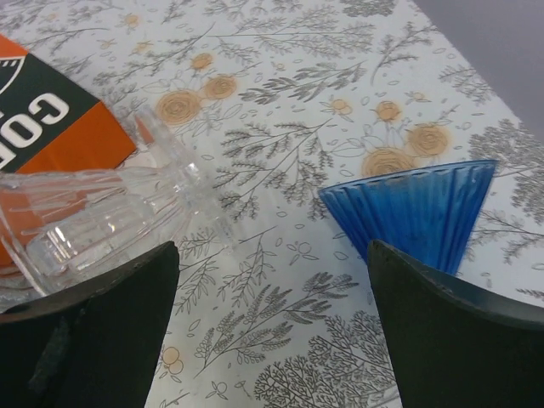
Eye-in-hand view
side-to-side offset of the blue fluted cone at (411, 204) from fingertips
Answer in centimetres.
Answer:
right by 7.2
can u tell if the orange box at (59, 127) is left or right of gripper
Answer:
left
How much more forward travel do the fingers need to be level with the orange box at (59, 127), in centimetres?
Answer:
9.5
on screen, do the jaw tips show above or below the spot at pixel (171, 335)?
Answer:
above
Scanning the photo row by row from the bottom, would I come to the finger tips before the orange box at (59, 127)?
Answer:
yes
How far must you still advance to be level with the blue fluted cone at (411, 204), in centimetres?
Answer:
2.9
